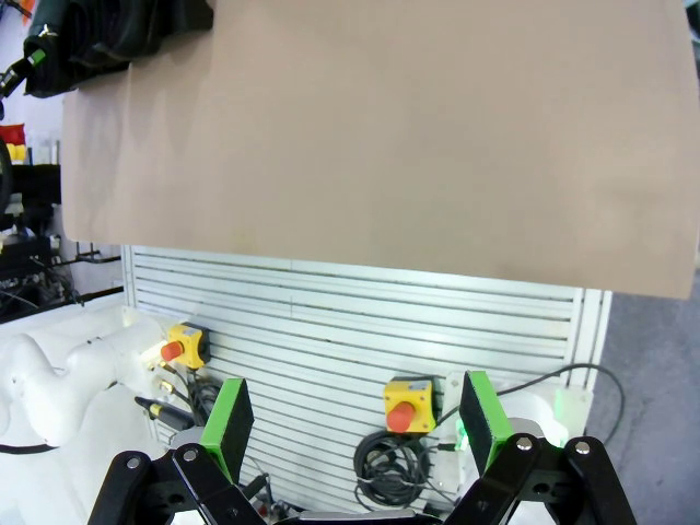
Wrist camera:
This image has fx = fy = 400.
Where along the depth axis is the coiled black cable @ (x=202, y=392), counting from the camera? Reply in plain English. It's roughly 834 millimetres from the lens.
